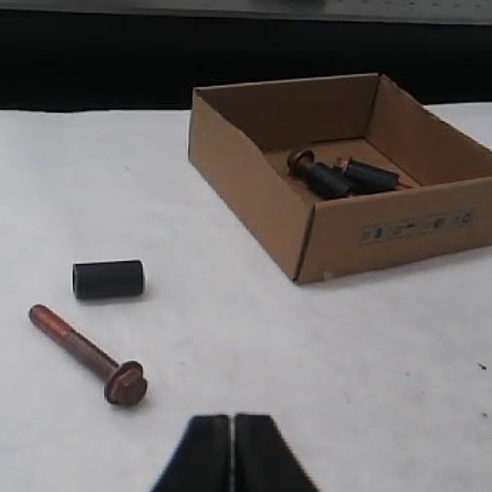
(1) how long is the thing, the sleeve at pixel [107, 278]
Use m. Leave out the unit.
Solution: 0.034
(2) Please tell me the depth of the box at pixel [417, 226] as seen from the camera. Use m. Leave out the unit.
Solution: 0.393
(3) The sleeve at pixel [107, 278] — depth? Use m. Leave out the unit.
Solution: 0.340
